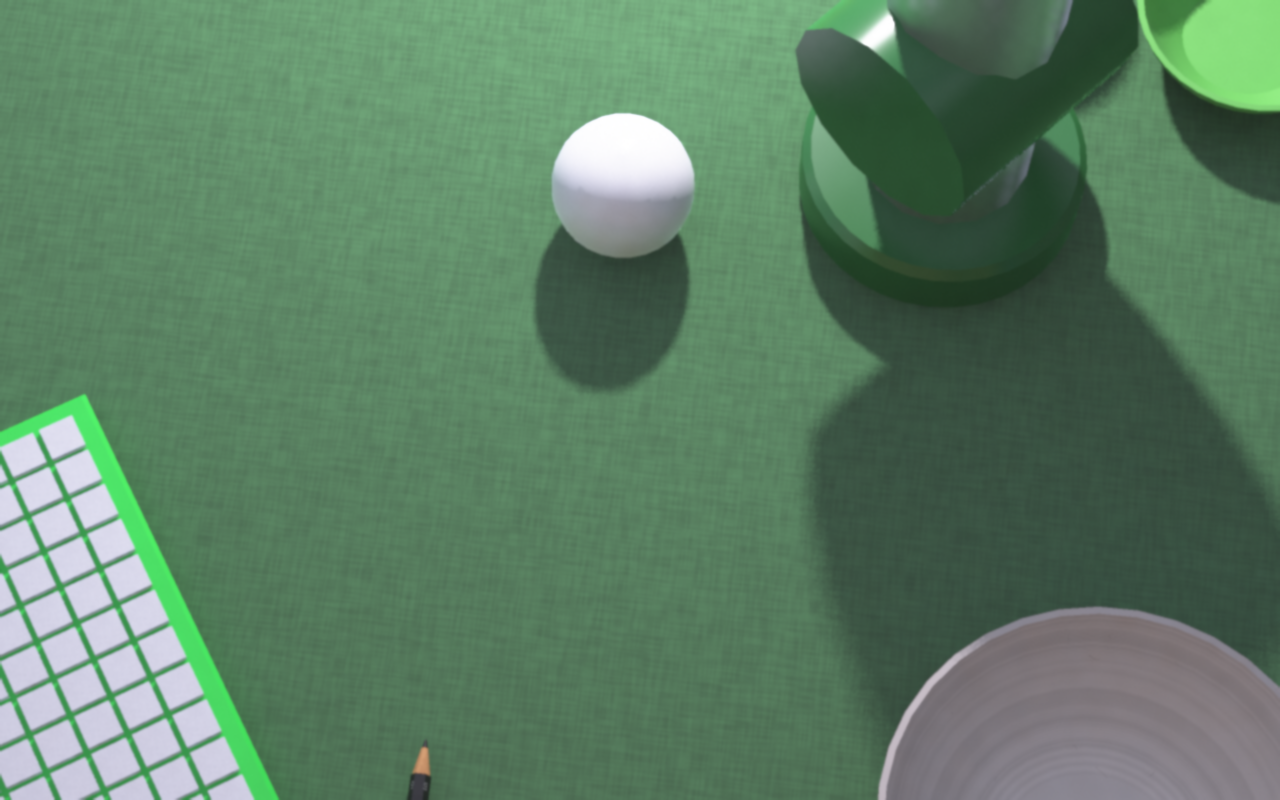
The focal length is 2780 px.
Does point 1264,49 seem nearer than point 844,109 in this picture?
No

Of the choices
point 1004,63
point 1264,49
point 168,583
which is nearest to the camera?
point 1004,63

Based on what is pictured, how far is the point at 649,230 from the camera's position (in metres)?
1.27

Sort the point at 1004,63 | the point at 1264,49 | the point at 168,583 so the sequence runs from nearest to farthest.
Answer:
the point at 1004,63, the point at 168,583, the point at 1264,49

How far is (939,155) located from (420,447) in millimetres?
278

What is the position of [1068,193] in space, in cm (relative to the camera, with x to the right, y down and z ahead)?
(19.9, -9.6, 129.2)

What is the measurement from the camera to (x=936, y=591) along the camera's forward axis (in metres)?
1.25

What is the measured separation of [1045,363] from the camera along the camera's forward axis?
1.29 metres

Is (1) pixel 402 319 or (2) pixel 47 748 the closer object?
(2) pixel 47 748

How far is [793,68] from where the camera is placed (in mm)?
1359

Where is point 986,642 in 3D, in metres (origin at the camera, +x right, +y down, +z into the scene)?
(0.147, 0.103, 1.175)

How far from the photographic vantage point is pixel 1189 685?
1.20 metres

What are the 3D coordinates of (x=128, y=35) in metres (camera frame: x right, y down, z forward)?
(-0.252, -0.179, 1.366)

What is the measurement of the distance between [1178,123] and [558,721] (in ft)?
1.39

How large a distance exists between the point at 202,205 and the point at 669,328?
0.23 metres

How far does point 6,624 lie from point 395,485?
18.3 centimetres

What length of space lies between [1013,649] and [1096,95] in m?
0.31

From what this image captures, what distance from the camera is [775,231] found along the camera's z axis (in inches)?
52.06

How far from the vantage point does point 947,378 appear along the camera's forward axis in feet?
4.24

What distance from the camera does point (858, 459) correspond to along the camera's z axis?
1274mm

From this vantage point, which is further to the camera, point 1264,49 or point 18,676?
point 1264,49

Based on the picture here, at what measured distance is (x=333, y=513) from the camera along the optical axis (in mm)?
1262

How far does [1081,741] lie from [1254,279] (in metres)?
0.25
